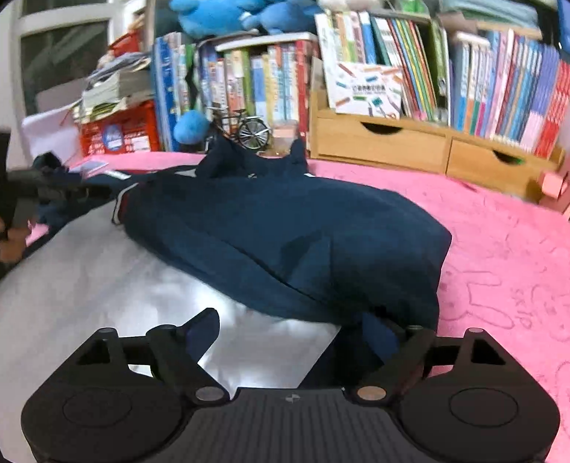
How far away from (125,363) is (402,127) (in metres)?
0.47

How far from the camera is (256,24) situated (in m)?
0.43

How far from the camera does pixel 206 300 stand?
0.20 meters

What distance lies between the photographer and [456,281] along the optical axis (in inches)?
8.23

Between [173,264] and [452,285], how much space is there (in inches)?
9.83

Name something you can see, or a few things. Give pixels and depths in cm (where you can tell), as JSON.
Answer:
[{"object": "red crate", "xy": [120, 134], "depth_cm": 59.0}, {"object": "model bicycle", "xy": [246, 128], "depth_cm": 53.7}, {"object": "pink cloth", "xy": [507, 259], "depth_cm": 22.6}, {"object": "navy garment", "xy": [286, 229]}, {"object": "grey lining panel", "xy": [101, 288], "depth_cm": 21.3}, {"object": "blue pom-pom", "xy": [190, 127], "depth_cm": 50.9}]

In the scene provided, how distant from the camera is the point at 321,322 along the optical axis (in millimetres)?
170

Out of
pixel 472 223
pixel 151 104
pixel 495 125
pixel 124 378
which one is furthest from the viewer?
pixel 151 104

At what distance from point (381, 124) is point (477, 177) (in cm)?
19.0

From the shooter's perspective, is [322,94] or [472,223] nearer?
[472,223]

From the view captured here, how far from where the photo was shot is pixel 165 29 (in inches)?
18.16

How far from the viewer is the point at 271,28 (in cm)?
42.5

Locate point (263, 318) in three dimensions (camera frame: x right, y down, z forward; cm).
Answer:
(-1.4, 5.9, 18.0)

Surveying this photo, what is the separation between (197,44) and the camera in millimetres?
463

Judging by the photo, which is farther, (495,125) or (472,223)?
(495,125)

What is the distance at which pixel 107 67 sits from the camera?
0.47 meters

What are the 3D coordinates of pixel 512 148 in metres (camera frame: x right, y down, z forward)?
(0.394, -0.155, 0.346)

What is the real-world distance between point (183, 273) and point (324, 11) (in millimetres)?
516
